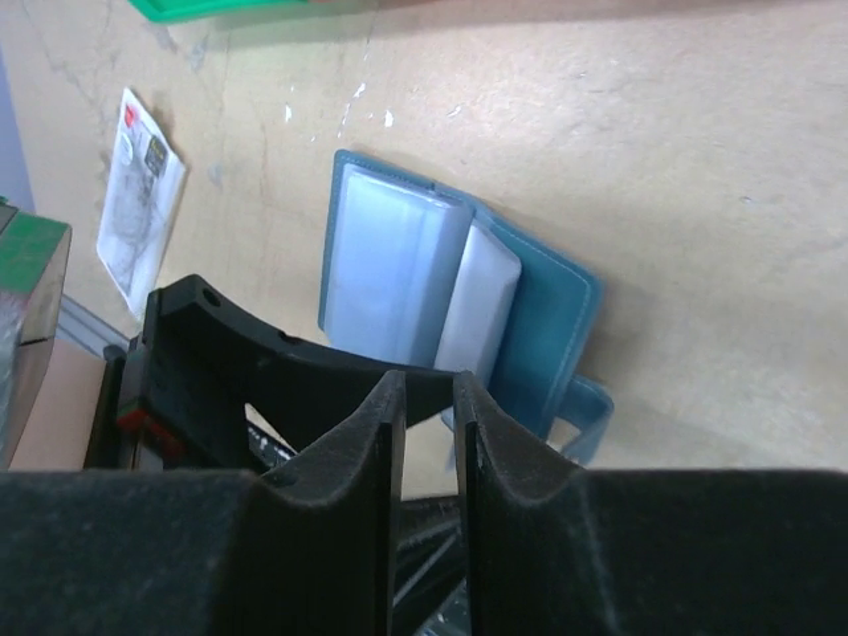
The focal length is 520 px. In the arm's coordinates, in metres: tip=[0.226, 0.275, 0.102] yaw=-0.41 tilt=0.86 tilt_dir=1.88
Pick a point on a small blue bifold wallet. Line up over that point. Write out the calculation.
Small blue bifold wallet: at (433, 284)
Going straight down, the gripper lands at: (538, 325)
Gap right in the image ≈ -0.054 m
Gap up in the image ≈ 0.008 m
Image right, in the arm's axes = (cos(yaw), sin(yaw)) = (cos(-0.41), sin(-0.41)) = (0.917, -0.399)
Image up, in the arm's axes = (-sin(yaw), cos(yaw)) = (0.399, 0.917)
Move = gap right × image right + gap up × image up = -0.054 × (0.917, -0.399) + 0.008 × (0.399, 0.917) = (-0.046, 0.029) m
New position = tip + move = (0.226, 0.275) + (-0.046, 0.029) = (0.180, 0.304) m
Length of the move = √((-0.046)² + 0.029²) = 0.054 m
Lined up already (within 0.02 m)? 0.054 ≥ 0.02, so no
